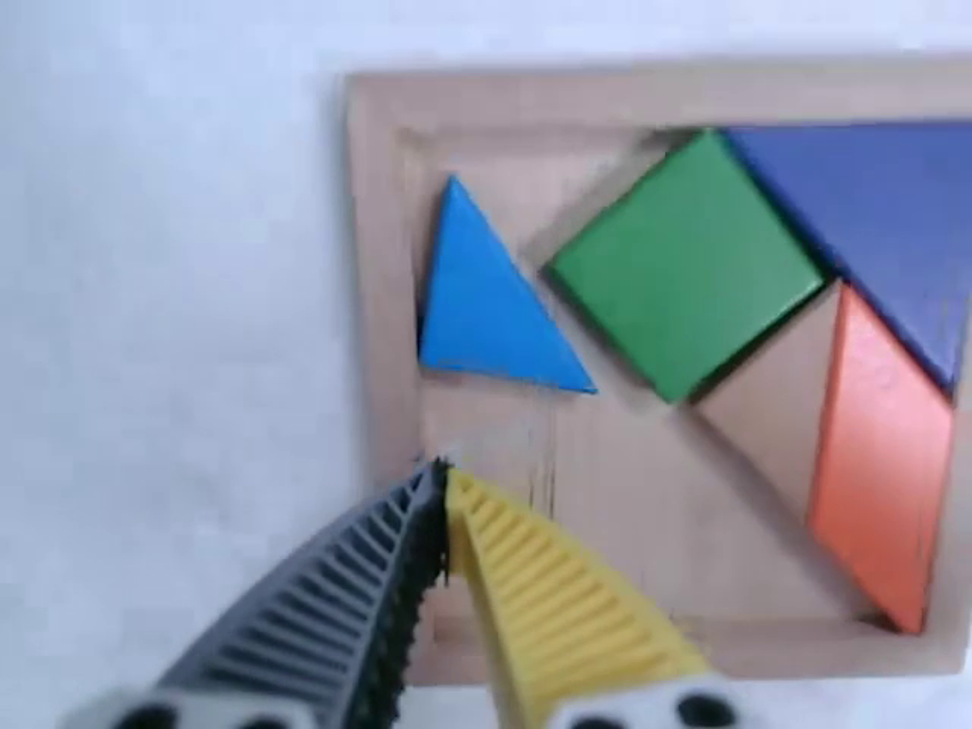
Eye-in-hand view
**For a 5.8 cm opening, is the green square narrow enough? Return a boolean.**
True

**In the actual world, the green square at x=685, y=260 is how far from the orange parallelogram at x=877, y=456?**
I get 5.3 cm.

